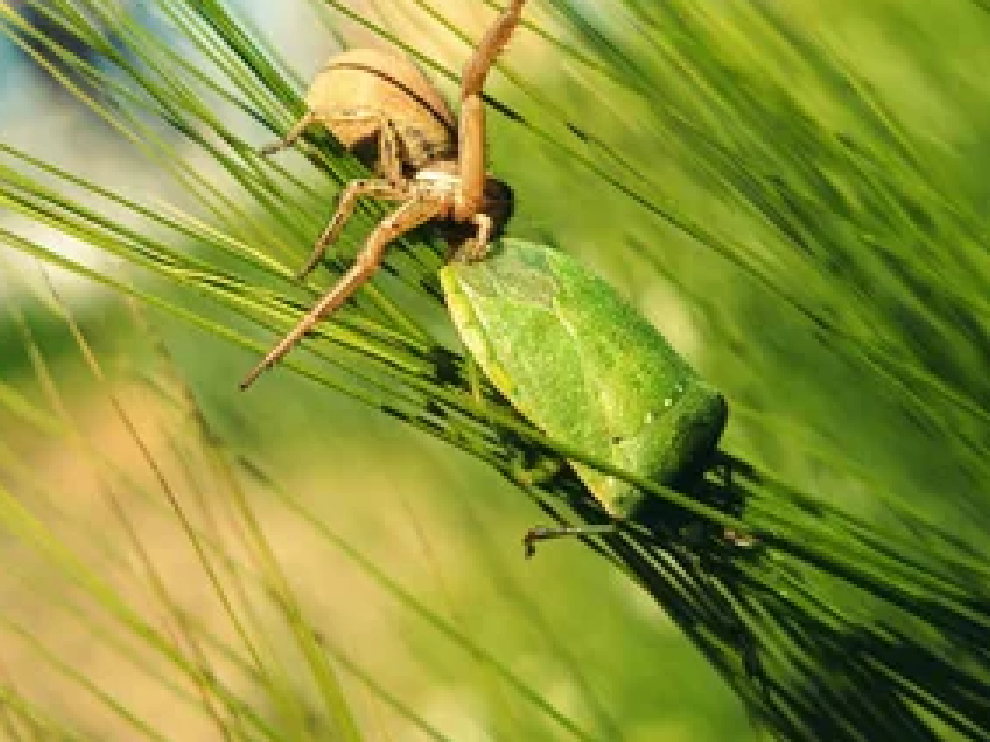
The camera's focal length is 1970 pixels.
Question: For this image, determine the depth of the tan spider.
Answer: 7.3 centimeters.

